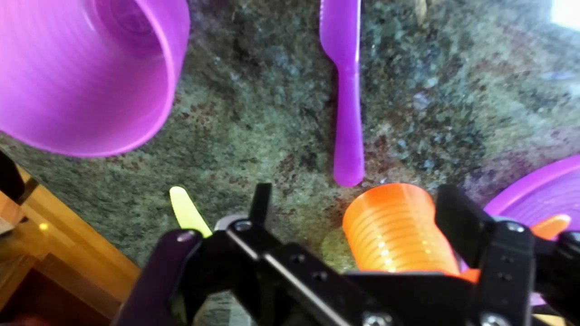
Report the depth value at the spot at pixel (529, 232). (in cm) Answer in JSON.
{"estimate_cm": 12}
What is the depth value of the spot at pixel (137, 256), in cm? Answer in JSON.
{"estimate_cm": 29}
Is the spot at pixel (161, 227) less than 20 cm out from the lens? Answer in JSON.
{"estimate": false}
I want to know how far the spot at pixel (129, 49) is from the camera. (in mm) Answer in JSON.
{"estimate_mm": 186}
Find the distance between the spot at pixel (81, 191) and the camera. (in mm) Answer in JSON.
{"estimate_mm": 248}
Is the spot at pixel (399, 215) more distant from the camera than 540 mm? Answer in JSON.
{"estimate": false}
